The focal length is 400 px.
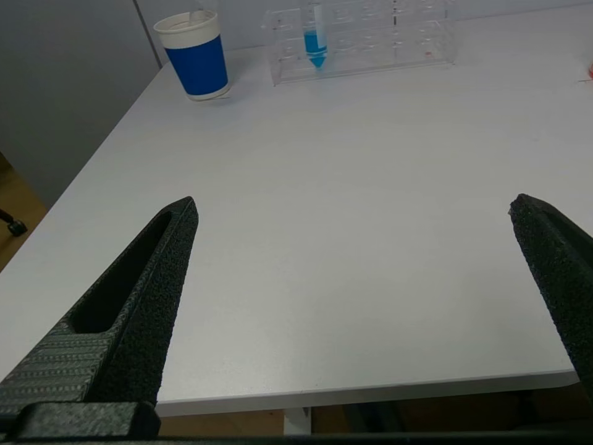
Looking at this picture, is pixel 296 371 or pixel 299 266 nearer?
pixel 296 371

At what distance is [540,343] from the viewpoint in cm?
21.1

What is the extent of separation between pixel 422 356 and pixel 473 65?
395 millimetres

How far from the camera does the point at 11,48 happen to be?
0.767 m

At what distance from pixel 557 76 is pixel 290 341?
0.413 m

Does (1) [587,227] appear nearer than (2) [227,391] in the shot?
No

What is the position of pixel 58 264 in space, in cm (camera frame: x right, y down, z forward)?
(-19.1, 3.4, 33.6)

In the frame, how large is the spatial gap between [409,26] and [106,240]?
1.634 ft

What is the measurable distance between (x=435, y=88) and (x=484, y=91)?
0.053m

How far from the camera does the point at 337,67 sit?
20.67 inches

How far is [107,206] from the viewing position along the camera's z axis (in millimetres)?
383

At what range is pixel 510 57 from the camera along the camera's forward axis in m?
0.470

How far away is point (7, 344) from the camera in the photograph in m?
0.286

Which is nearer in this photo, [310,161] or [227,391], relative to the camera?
[227,391]

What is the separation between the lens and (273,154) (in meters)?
0.399

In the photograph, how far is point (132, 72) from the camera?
2.526 ft

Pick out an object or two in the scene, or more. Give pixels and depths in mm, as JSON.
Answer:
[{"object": "desk", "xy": [338, 186], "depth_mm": 345}]

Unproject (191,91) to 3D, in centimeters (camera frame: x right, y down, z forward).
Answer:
(-13.2, -16.7, 51.8)
